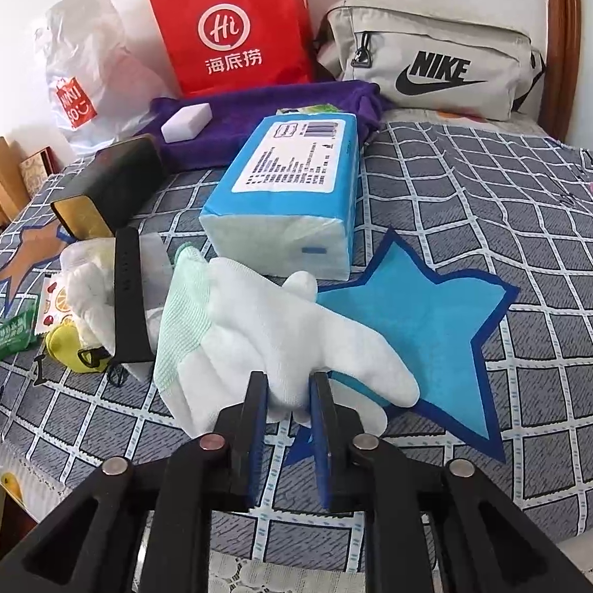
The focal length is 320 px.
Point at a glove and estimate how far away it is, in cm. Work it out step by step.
Position in the image: (229, 323)
Edge pixels: (274, 420), (309, 274)
Span in the image = √((309 − 274)² + (420 − 274)²) = 150 px
True span ≈ 7.3 cm
Distance from the camera = focal length × true span ÷ span in the image = 320 × 7.3 ÷ 150 = 15.6 cm
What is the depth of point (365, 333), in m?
0.138
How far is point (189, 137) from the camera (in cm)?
39.0
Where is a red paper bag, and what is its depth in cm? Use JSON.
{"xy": [229, 50], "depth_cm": 37.3}
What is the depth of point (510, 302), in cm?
16.3
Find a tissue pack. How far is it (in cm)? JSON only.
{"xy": [280, 212], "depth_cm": 17.0}
